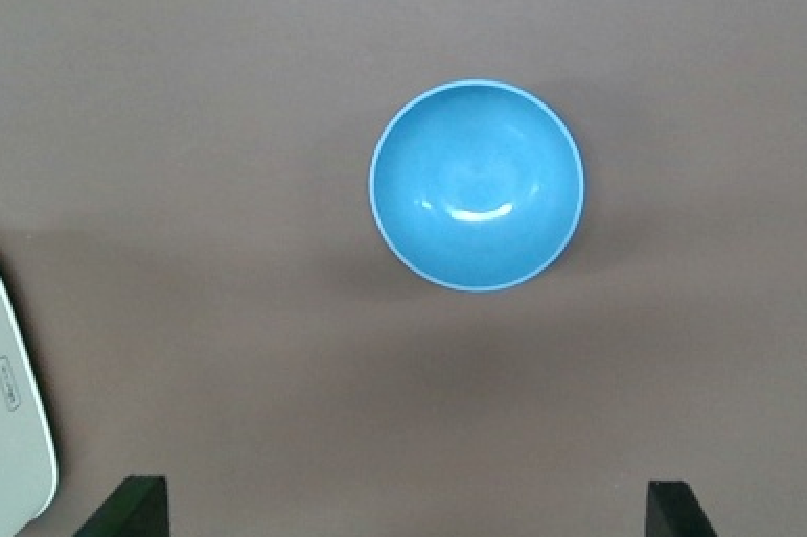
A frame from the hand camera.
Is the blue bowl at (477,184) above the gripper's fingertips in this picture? yes
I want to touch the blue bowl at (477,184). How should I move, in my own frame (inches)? right: 0.8 inches, then up: 1.3 inches, then forward: 15.3 inches
